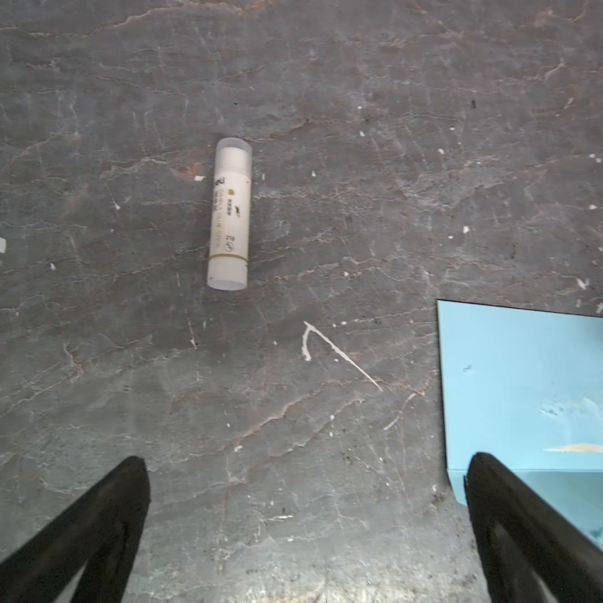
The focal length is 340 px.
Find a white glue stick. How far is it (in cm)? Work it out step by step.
Location: (229, 214)
Endpoints: (211, 213), (249, 215)
Size in pixels = sqrt((249 - 211)^2 + (215 - 213)^2) = 38 px
Real size ≈ 2.5 cm
Distance from the camera = focal length * real size / size in pixels = 340 * 2.5 / 38 = 22.4 cm
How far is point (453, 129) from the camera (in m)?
0.30
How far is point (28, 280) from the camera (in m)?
0.21
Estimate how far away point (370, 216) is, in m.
0.27
